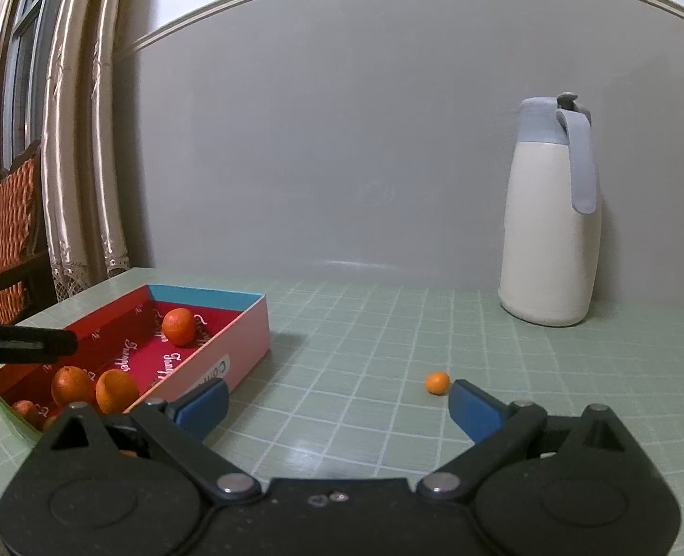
Is the gap between the camera and point (267,293) smaller than 10 inches? Answer yes or no. No.
Do you see a tiny orange kumquat anywhere? Answer yes or no. Yes.
Point (227,247) vs point (500,393), which is nearer the lens? Point (500,393).
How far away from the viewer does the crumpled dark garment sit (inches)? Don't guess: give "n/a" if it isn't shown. n/a
Where in the image do you see the green gridded counter, and how far from the camera (in inches)? Don't guess: give "n/a" if it isn't shown. (371,337), 14.5 inches
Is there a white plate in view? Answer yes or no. No.
